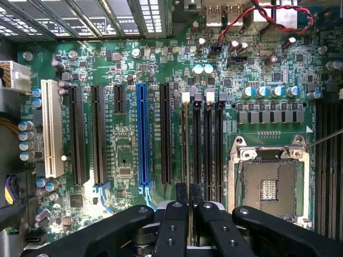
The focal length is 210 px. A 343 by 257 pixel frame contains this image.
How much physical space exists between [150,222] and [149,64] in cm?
14.2

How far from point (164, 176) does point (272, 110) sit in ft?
0.387

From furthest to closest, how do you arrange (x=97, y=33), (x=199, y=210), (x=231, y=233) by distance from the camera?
(x=97, y=33), (x=199, y=210), (x=231, y=233)

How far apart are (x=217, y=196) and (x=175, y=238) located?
127 mm

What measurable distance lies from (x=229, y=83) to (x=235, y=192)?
10.2 centimetres

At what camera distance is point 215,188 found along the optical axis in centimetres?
19.8

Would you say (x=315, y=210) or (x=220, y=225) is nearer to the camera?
(x=220, y=225)

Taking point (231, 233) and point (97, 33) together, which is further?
point (97, 33)

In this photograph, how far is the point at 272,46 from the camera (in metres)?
0.194

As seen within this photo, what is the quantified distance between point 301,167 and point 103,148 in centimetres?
18.7

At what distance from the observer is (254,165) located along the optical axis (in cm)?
19.7

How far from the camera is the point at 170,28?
0.587 feet

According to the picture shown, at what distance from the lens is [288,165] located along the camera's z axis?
197mm

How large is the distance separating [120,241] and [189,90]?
0.458 ft

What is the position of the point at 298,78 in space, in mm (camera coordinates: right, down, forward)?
(119, -49, 195)

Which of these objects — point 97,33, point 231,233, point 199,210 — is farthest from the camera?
point 97,33

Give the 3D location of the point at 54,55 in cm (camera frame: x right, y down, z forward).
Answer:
(-10.9, -7.1, 19.5)

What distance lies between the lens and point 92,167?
0.656 ft

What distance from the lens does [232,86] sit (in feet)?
0.641

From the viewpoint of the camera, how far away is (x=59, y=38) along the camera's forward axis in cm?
18.9

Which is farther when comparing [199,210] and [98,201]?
[98,201]

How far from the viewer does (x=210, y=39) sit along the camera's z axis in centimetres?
19.2

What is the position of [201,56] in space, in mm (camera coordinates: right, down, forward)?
(28, -69, 194)
